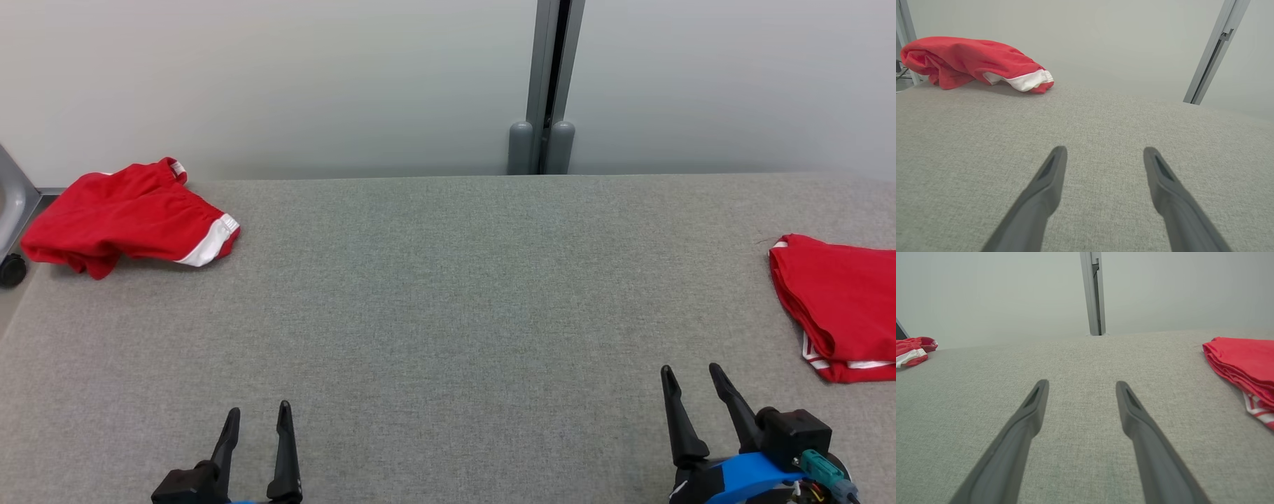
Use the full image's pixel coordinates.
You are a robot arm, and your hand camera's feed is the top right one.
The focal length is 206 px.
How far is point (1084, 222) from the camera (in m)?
0.171
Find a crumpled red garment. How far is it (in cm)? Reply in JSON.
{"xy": [970, 61], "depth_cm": 29.4}
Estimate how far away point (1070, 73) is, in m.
0.724
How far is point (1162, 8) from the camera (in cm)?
58.9
